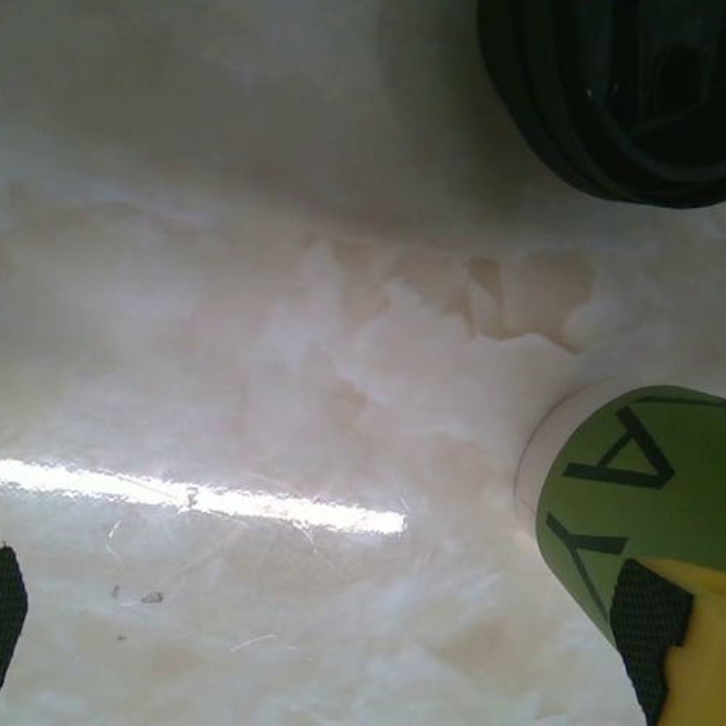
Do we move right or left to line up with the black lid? right
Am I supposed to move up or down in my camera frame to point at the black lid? up
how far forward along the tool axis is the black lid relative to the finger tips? 7.4 cm
